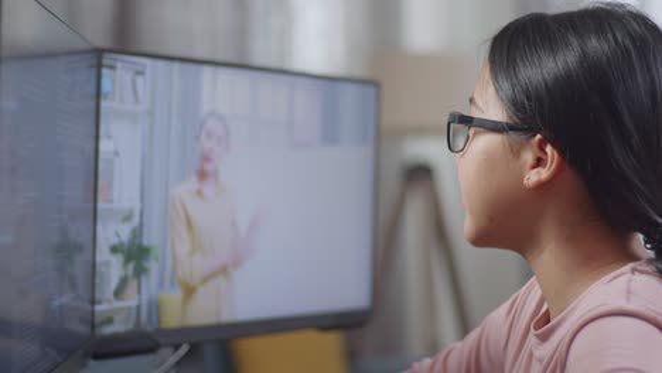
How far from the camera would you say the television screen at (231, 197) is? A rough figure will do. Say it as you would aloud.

One hundred thirty-one centimetres.

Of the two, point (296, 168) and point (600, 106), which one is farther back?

Point (296, 168).

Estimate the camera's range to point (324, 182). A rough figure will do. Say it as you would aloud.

One hundred forty centimetres.

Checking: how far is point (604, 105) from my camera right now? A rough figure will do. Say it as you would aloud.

One hundred four centimetres.

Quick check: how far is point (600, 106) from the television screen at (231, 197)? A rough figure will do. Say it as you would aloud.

Forty-six centimetres.

